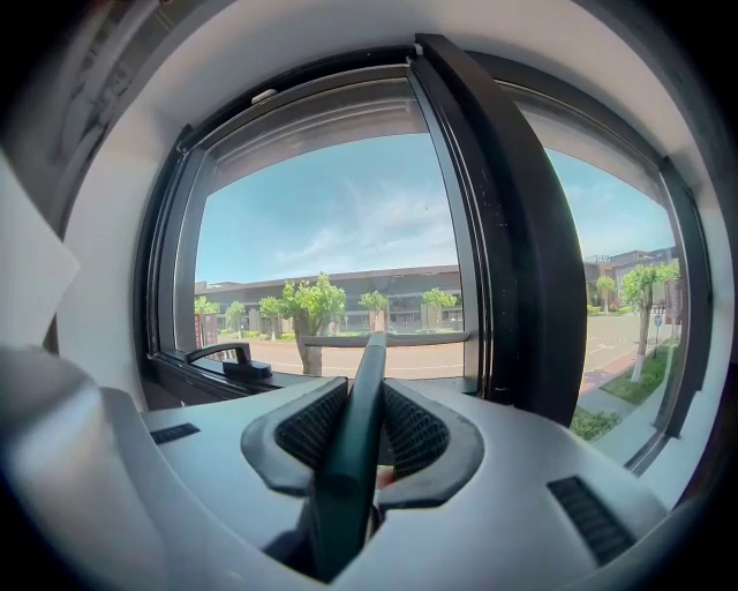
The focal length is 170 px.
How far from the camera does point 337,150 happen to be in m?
0.319

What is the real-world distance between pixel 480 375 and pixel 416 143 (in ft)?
1.392

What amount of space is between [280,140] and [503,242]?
0.562 meters

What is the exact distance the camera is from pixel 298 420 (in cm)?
6.0

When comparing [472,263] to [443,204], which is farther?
[443,204]

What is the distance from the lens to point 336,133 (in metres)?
0.323

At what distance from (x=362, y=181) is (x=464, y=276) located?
251 mm

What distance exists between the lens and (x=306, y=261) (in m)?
0.317

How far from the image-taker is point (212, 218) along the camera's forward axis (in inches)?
15.18

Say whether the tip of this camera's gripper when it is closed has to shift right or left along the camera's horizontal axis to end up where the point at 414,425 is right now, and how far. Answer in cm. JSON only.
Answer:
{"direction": "right", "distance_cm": 3.0}

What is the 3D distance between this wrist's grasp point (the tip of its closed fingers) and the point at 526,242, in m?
0.218

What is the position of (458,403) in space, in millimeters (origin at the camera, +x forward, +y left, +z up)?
(67, -43, -51)

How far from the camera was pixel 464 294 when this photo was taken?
239 mm

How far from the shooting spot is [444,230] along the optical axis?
269mm

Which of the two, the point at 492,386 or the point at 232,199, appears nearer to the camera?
the point at 492,386

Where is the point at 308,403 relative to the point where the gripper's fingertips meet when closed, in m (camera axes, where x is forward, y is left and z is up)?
(-0.039, 0.018, 0.004)

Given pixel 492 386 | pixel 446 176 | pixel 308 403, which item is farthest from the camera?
pixel 446 176

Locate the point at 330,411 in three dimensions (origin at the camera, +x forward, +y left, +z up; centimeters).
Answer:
(8.3, 1.9, -6.4)

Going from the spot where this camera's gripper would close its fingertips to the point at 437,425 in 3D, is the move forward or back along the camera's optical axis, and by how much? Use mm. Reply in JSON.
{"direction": "back", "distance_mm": 50}

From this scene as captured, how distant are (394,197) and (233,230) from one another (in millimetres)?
392

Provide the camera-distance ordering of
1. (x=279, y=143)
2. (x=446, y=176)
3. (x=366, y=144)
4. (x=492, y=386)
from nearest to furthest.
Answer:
(x=492, y=386), (x=446, y=176), (x=366, y=144), (x=279, y=143)

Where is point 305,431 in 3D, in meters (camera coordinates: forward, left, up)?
(0.063, 0.027, -0.061)

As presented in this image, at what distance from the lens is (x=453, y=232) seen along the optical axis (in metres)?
0.260

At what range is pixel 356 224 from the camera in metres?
0.301

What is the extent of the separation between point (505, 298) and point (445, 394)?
0.155 meters

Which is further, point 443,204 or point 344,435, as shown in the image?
point 443,204

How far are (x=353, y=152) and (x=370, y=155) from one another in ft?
0.130
